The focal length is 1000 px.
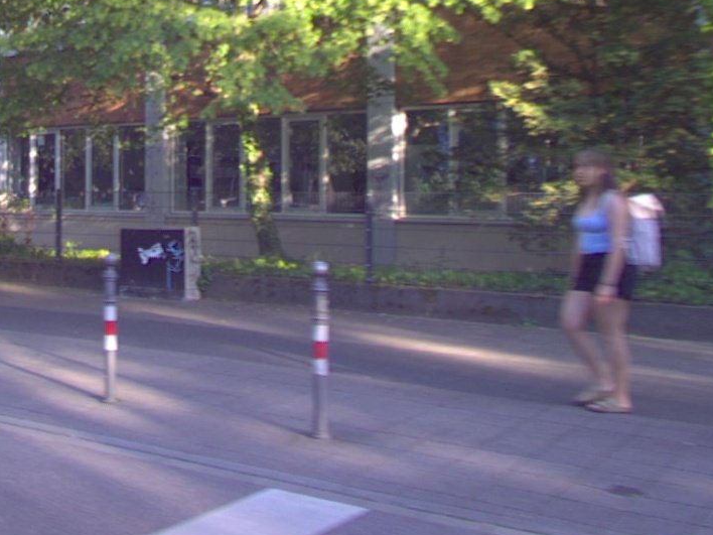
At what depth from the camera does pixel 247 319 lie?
12687 mm

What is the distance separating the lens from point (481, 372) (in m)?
9.88

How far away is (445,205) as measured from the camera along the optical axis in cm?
1318

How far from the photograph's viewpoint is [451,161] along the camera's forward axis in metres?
16.1

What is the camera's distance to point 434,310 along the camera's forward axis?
1203cm

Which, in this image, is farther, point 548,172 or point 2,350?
point 548,172

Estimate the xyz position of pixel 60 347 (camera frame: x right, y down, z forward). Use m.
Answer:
(-3.21, 0.89, 10.78)

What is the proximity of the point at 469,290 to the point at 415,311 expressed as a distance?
2.18 metres

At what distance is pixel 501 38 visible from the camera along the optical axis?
491 inches

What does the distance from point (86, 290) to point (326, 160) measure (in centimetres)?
499

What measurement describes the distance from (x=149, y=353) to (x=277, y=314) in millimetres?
2311

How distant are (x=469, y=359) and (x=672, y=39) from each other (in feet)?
15.4

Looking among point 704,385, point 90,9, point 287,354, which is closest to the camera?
point 704,385

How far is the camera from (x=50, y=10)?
478 inches

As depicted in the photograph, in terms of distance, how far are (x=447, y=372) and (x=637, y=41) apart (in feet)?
14.5

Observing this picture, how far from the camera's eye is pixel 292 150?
21.4 meters

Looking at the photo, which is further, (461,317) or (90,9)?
(90,9)

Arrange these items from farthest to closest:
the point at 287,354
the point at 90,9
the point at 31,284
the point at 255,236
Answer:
the point at 255,236 > the point at 31,284 > the point at 90,9 > the point at 287,354

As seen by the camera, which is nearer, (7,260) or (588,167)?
(588,167)

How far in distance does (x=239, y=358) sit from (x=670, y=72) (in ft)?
19.3

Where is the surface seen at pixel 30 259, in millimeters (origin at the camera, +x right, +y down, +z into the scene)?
(-6690, -95, 20171)

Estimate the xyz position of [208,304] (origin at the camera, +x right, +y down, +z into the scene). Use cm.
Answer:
(-188, 48, 1295)

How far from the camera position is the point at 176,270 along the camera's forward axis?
503 inches
